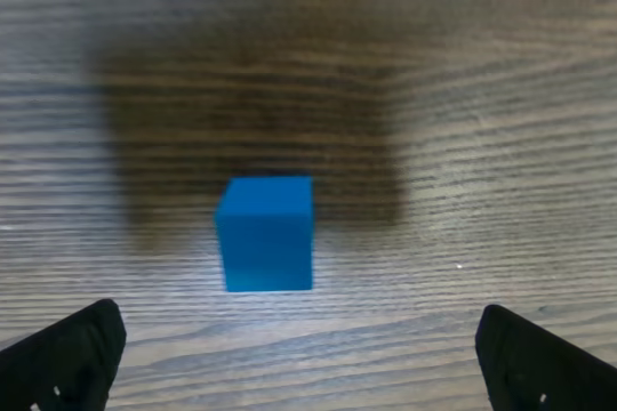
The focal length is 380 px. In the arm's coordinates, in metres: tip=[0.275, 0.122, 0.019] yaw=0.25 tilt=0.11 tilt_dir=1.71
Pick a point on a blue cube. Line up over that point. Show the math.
Blue cube: at (266, 232)
Going straight down, the gripper lands at: (298, 302)
Gap right in the picture ≈ -0.009 m
Gap up in the picture ≈ 0.023 m
Picture right, in the arm's axes = (cos(yaw), sin(yaw)) = (cos(0.25), sin(0.25)) = (0.969, 0.247)
Picture up, in the arm's axes = (-sin(yaw), cos(yaw)) = (-0.247, 0.969)
Move = gap right · picture right + gap up · picture up = -0.009 · (0.969, 0.247) + 0.023 · (-0.247, 0.969) = (-0.014, 0.020) m
Goal = tip + move = (0.275, 0.122) + (-0.014, 0.020) = (0.261, 0.142) m
Length of the move = √((-0.014)² + 0.020²) = 0.024 m
Lined up already (within 0.02 m)? 0.024 ≥ 0.02, so no
